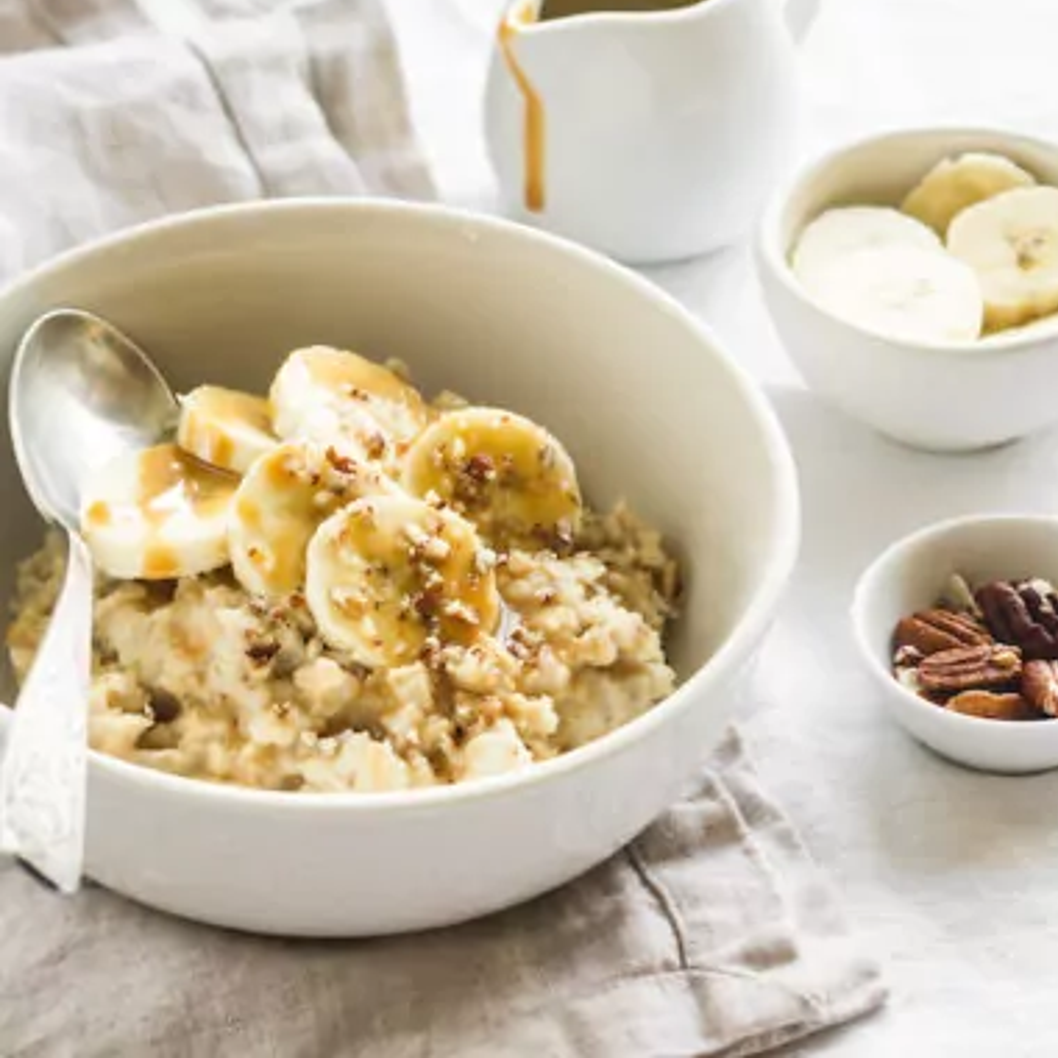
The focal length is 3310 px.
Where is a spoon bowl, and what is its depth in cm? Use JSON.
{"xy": [82, 407], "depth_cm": 65.1}
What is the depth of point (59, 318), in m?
0.652
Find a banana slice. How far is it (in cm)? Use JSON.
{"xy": [399, 580], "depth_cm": 61.5}
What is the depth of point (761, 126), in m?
0.751
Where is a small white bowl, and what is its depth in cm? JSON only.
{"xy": [970, 368], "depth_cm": 68.7}
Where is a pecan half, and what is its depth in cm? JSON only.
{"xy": [1037, 622], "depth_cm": 65.9}
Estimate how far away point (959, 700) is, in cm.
64.1
